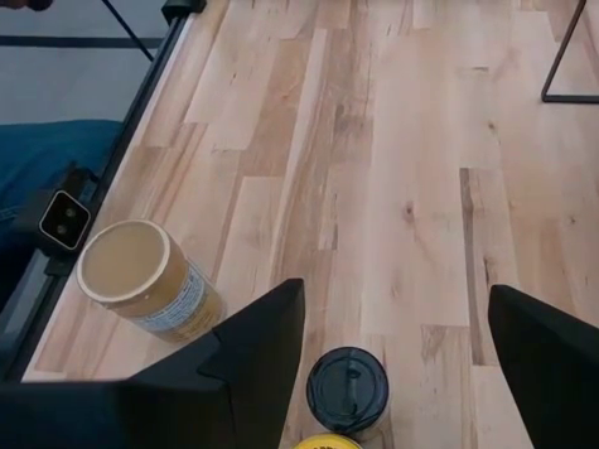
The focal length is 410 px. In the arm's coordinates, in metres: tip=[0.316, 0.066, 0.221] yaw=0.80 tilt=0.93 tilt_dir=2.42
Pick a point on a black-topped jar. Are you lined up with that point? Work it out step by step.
Black-topped jar: pixel (347, 384)
Where the gripper would land, going straight down: (397, 419)
Gap right in the image ≈ -0.027 m
Gap up in the image ≈ 0.005 m
Image right, in the arm's axes = (cos(yaw), sin(yaw)) = (cos(0.80), sin(0.80)) = (0.697, 0.717)
Image up, in the arm's axes = (-sin(yaw), cos(yaw)) = (-0.717, 0.697)
Move = gap right · image right + gap up · image up = -0.027 · (0.697, 0.717) + 0.005 · (-0.717, 0.697) = (-0.022, -0.016) m
Goal = tip + move = (0.316, 0.066) + (-0.022, -0.016) = (0.294, 0.050) m
Distance to move = √((-0.022)² + (-0.016)²) = 0.027 m
Lined up (within 0.02 m)? 0.027 ≥ 0.02, so no
